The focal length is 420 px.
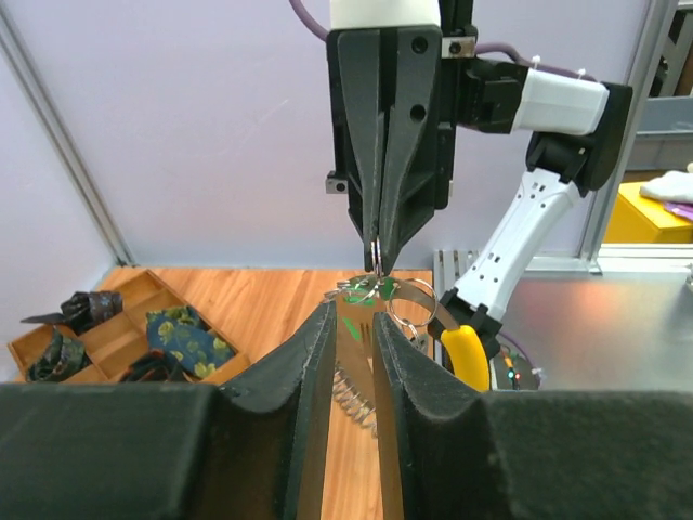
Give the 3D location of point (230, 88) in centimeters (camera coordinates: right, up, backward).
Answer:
(-21.6, 30.7, -73.6)

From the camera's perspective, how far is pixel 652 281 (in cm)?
76.5

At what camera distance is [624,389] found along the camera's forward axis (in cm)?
59.7

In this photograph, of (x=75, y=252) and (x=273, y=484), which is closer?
(x=273, y=484)

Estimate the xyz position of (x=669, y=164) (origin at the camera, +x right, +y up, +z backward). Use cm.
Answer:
(135.7, 42.7, -179.0)

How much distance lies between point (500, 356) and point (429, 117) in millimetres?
518

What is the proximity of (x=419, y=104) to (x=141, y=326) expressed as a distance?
714 mm

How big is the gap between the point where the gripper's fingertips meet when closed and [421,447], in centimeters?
10.0

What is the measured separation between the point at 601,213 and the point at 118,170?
948mm

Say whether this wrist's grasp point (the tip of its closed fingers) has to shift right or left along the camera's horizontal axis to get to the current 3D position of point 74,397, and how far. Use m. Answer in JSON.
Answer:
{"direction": "left", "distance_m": 0.022}

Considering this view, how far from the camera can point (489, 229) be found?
0.853m

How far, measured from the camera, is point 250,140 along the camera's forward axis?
31.13 inches

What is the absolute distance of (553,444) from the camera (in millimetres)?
32

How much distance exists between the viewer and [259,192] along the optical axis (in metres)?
0.855

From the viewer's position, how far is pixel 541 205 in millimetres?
521

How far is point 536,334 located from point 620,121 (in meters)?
0.350

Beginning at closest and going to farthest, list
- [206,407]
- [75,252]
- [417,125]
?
[206,407], [417,125], [75,252]

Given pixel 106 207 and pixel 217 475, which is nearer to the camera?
pixel 217 475

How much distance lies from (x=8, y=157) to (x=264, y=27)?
50.7 cm

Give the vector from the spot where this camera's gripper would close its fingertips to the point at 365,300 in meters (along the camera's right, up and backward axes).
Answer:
(0.006, 0.002, -0.044)

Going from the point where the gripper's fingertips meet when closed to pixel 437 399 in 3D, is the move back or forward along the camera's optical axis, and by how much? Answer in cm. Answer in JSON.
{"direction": "back", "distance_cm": 7.7}

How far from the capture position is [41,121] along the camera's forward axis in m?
0.794

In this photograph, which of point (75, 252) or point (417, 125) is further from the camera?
point (75, 252)

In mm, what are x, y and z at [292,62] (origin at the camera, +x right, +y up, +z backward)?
(-100, 334, -697)

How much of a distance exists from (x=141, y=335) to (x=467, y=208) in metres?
0.639

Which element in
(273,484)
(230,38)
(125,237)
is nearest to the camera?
(273,484)

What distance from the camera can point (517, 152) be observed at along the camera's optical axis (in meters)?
0.753
